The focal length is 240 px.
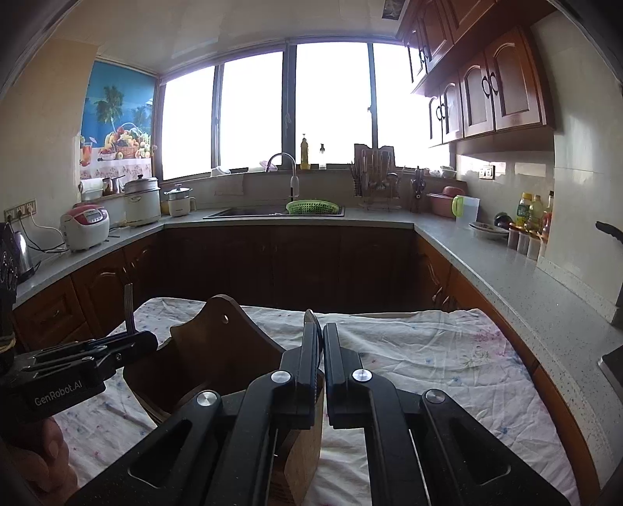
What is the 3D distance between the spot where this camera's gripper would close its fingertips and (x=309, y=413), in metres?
0.063

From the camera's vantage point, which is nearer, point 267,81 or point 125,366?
point 125,366

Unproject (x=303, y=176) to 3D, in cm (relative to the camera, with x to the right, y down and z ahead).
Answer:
(-8.7, -61.8, 155.6)

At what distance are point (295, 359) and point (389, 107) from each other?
1.963 m

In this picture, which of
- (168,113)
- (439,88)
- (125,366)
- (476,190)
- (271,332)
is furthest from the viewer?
(168,113)

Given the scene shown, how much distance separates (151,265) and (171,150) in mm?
1332

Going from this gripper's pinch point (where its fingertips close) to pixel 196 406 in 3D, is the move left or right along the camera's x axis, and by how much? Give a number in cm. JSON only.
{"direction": "left", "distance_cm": 3.9}

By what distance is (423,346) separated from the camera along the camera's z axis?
13.81 inches

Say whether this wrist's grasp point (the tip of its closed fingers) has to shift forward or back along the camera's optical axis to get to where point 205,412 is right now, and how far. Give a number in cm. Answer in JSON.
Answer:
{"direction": "back", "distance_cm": 7.2}

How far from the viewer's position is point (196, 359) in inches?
6.49

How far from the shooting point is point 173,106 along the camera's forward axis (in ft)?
5.282

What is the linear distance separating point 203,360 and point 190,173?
2199 millimetres

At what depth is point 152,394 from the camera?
0.471ft

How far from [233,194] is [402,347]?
65.33 inches

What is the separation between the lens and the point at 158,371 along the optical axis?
0.155 metres

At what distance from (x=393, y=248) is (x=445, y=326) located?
776 mm

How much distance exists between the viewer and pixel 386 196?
1391 mm

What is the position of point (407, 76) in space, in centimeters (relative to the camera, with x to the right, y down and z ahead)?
(68.9, -145.5, 130.0)

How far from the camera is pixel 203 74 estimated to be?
148.3 cm

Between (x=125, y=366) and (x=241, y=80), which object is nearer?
(x=125, y=366)

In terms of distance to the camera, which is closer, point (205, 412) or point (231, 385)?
point (205, 412)

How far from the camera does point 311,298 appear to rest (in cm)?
128.4

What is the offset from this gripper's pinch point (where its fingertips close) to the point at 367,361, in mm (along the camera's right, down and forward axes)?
(73, 102, 200)

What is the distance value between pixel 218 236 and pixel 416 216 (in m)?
1.102

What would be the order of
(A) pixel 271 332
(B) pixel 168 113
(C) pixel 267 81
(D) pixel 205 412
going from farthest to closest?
(B) pixel 168 113
(C) pixel 267 81
(A) pixel 271 332
(D) pixel 205 412

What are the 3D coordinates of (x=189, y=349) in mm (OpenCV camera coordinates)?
(-102, 66, 166)

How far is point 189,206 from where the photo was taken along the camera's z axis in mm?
1471
